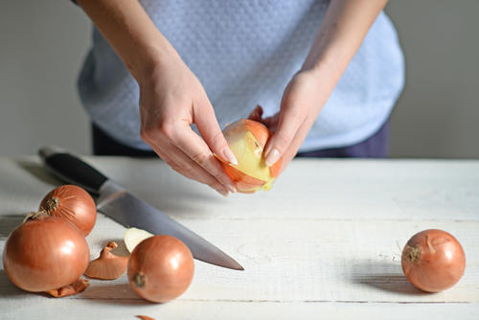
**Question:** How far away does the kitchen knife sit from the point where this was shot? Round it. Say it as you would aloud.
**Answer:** Thirty-six inches.

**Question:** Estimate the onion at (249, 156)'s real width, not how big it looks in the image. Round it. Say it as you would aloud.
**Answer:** Three inches.

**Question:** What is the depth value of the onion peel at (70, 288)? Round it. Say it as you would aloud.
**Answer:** Thirty inches.

